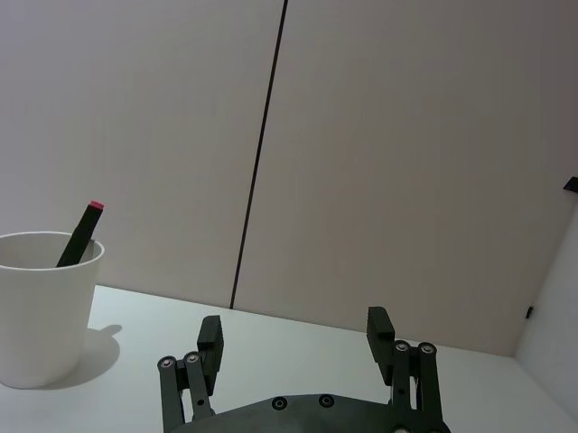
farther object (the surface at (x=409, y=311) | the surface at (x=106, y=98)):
the surface at (x=409, y=311)
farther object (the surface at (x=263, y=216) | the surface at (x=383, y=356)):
the surface at (x=263, y=216)
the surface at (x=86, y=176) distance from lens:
44.9 centimetres
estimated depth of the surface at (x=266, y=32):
39.1 centimetres
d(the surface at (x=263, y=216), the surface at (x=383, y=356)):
33.5 centimetres
